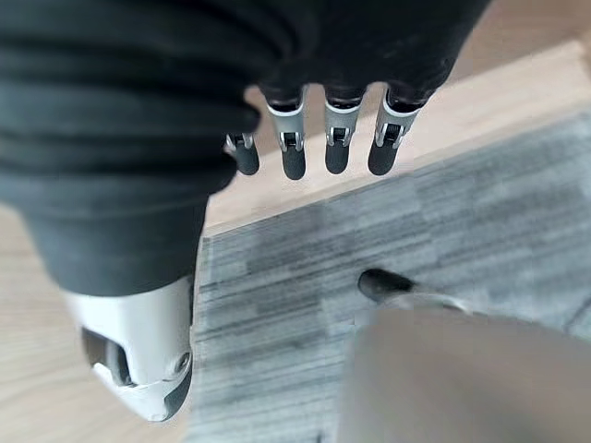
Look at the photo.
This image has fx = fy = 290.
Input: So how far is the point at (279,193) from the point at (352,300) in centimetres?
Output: 26.5
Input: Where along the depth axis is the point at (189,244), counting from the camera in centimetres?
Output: 6.6
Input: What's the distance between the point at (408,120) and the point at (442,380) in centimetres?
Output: 12.3
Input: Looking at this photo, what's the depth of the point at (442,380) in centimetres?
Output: 13.7
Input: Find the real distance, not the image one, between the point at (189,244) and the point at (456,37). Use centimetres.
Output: 7.6
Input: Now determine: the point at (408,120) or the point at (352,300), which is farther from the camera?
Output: point at (352,300)
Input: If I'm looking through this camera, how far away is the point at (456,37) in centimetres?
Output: 6.6
